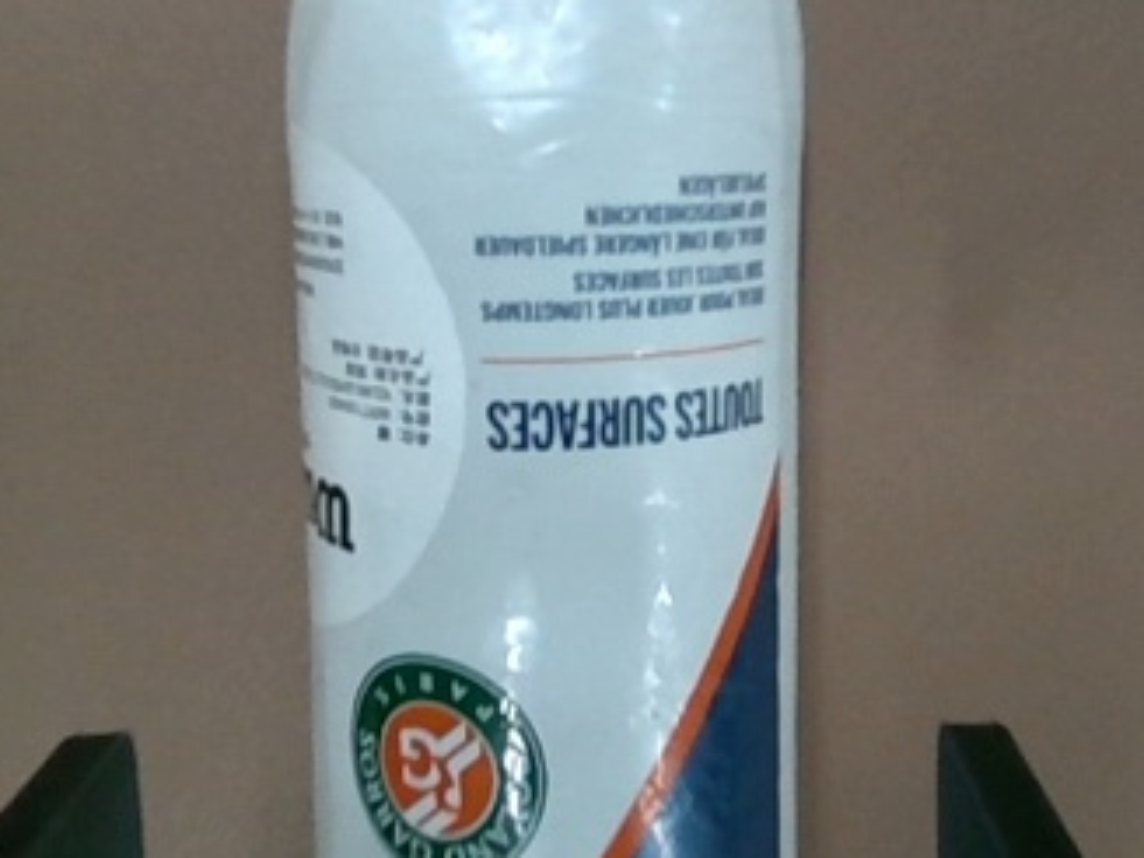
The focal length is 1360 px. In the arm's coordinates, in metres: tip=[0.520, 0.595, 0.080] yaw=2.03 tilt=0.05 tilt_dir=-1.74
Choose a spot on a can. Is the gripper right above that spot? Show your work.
Can: pixel (551, 569)
Spot straight below the gripper: (541, 736)
Error right in the picture ~ 0.001 m
Error up in the picture ~ 0.021 m
Picture right, in the arm's axes = (cos(yaw), sin(yaw)) = (cos(2.03), sin(2.03)) = (-0.443, 0.896)
Picture up, in the arm's axes = (-sin(yaw), cos(yaw)) = (-0.896, -0.443)
Move = error right * picture right + error up * picture up = 0.001 * (-0.443, 0.896) + 0.021 * (-0.896, -0.443) = (-0.019, -0.008) m
New position = tip + move = (0.520, 0.595) + (-0.019, -0.008) = (0.501, 0.587) m
Distance to move = sqrt((-0.019)**2 + (-0.008)**2) = 0.021 m
Lined up (within 0.02 m)? 0.021 >= 0.02, so no
